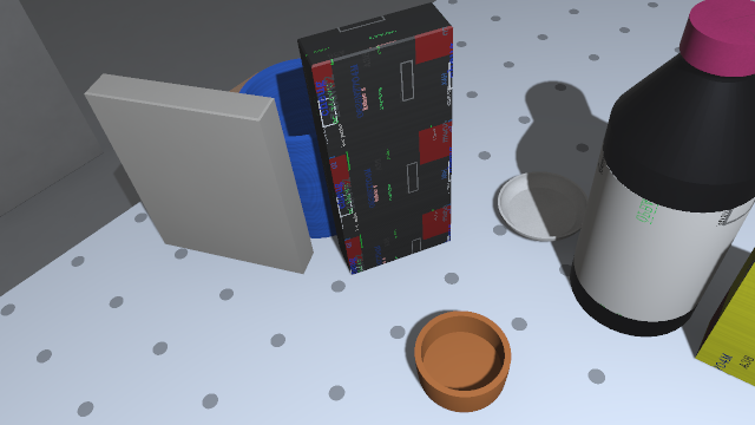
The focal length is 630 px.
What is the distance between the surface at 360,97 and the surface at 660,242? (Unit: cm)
14.1
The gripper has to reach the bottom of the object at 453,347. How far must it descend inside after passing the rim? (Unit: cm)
1.4
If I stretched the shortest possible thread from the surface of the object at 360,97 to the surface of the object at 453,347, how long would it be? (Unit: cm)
5.4
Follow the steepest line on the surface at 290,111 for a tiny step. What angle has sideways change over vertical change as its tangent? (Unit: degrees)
2
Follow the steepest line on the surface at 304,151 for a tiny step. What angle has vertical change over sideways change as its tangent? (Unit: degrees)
89
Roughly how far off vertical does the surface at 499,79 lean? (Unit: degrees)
90
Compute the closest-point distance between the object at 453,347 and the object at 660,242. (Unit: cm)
5.1
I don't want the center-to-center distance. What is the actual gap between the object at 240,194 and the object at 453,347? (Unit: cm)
8.3
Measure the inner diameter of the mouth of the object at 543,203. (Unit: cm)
5.0
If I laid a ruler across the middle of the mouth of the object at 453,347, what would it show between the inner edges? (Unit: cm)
4.0
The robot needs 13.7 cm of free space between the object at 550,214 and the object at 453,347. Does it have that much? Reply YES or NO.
NO
